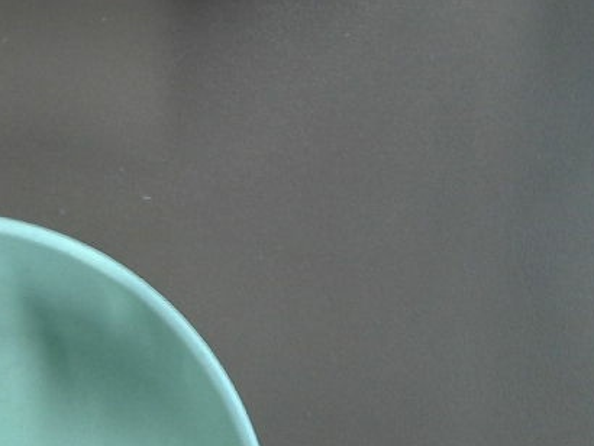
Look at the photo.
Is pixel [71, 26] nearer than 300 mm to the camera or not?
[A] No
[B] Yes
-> B
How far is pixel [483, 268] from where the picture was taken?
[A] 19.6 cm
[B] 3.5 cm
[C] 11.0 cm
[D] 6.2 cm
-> A
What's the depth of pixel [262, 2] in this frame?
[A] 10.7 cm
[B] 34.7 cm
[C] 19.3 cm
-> C
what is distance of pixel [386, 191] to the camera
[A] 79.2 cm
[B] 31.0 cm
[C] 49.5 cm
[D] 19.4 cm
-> D
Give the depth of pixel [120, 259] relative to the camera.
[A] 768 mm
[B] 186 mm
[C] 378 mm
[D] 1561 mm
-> B
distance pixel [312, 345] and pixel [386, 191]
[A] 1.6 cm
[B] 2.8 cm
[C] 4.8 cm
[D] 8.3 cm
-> C
